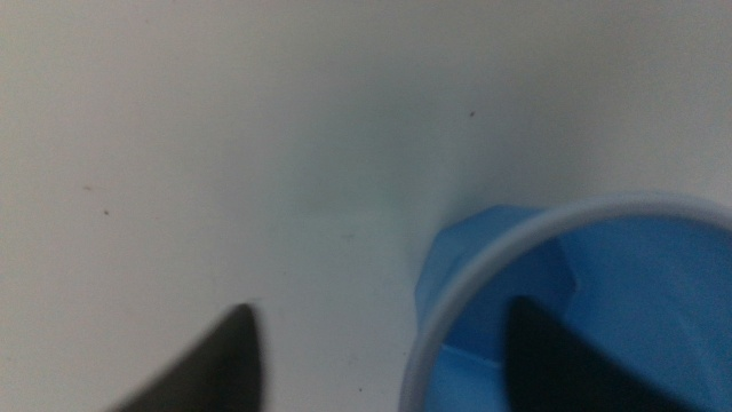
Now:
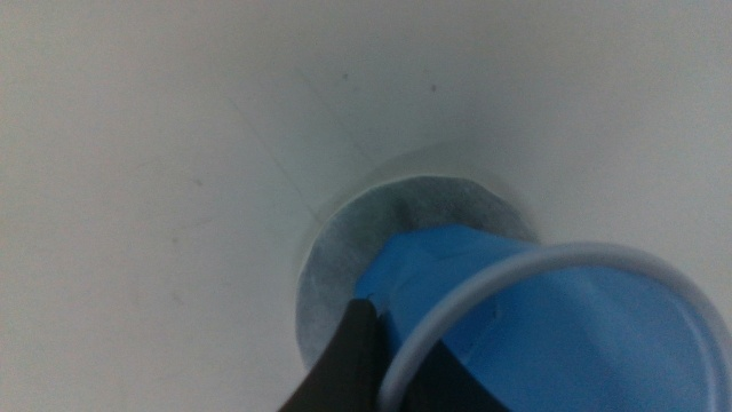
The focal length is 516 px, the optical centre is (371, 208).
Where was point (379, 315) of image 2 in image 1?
on the gripper
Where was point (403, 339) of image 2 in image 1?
on the gripper
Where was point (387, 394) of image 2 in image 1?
on the gripper
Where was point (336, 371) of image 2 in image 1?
on the gripper
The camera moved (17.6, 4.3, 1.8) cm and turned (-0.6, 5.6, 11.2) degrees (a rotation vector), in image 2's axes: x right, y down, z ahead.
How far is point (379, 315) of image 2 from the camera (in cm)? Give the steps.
Same point in image 1: it moves with the camera, so can't triangulate
Estimated depth ≈ 11.2 cm
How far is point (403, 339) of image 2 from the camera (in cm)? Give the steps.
Same point in image 1: it moves with the camera, so can't triangulate
Estimated depth ≈ 9.5 cm
